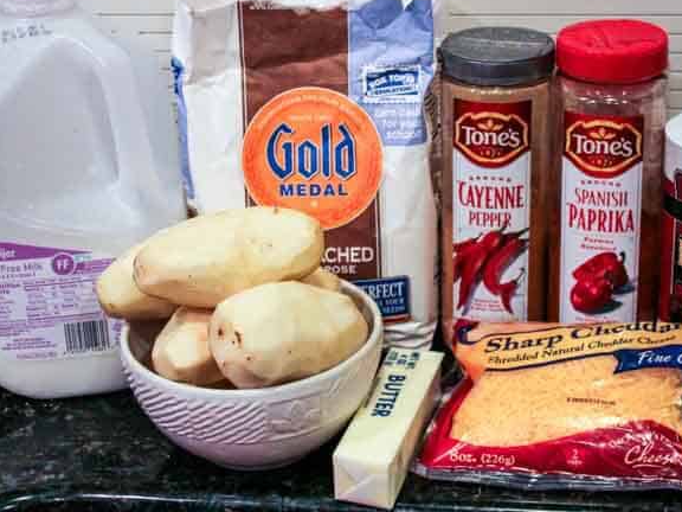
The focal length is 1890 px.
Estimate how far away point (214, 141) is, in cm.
115.8
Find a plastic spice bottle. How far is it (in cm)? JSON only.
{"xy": [494, 174], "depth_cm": 112.1}
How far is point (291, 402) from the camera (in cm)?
102.5
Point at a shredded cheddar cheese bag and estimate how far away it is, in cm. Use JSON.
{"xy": [580, 409], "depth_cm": 106.9}
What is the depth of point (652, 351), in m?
1.086
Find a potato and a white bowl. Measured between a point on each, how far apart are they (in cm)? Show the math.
Potato: pixel (227, 255), depth ≈ 104.2 cm
White bowl: pixel (257, 409), depth ≈ 102.2 cm
Difference across the image ≈ 8.5 cm
Depth difference = 104.2 - 102.2 = 2.0 cm
Distance = sqrt(difference across the image^2 + depth difference^2) = sqrt(8.5^2 + 2.0^2) = 8.7 cm
